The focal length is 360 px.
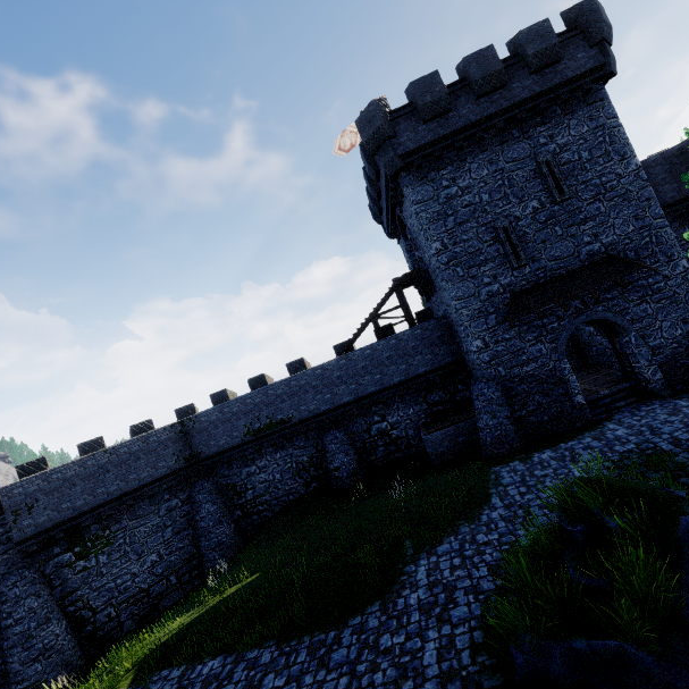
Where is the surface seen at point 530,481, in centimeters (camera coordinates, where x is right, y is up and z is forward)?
(628, -464, 1219)

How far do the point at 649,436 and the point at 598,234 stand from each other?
898cm

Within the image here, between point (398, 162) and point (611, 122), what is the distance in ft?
31.5

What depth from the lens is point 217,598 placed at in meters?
13.4

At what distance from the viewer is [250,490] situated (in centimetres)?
2159

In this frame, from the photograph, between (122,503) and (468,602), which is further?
(122,503)

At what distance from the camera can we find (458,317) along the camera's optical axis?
17123 millimetres

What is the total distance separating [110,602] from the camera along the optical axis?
18192 mm

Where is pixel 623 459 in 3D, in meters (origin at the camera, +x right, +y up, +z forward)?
(8.99, -3.69, 11.59)

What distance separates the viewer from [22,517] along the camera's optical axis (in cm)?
1695

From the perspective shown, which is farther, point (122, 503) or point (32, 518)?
point (122, 503)

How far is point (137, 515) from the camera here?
64.7 feet

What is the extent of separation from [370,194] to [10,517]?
1014 inches

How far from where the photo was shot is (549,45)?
612 inches

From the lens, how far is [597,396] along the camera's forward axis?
1650 cm

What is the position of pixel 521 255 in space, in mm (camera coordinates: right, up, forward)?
(8029, 4011, 16339)

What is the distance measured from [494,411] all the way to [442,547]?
7364 mm

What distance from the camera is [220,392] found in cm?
2594

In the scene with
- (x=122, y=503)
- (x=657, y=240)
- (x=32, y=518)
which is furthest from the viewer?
(x=122, y=503)

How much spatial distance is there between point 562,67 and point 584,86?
129 centimetres

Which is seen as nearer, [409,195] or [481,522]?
[481,522]

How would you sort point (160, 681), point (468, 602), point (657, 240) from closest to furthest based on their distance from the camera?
point (468, 602) < point (160, 681) < point (657, 240)

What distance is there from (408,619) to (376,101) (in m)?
19.2
